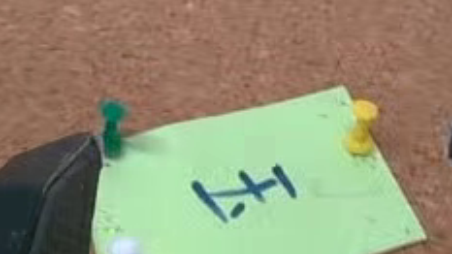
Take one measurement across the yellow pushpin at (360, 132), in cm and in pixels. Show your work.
Real span: about 1.5 cm
Endpoints: (358, 156), (365, 100)
Span in the image = sqrt((365 - 358)^2 + (156 - 100)^2) = 56 px
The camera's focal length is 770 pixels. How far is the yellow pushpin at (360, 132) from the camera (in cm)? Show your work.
Depth = focal length * real span / span in the image = 770 * 1.5 / 56 = 20.6 cm
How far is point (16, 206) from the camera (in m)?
0.076
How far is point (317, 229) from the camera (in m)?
0.183
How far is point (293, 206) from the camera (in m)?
0.187
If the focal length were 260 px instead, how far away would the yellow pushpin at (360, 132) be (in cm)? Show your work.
Depth = focal length * real span / span in the image = 260 * 1.5 / 56 = 7.0 cm
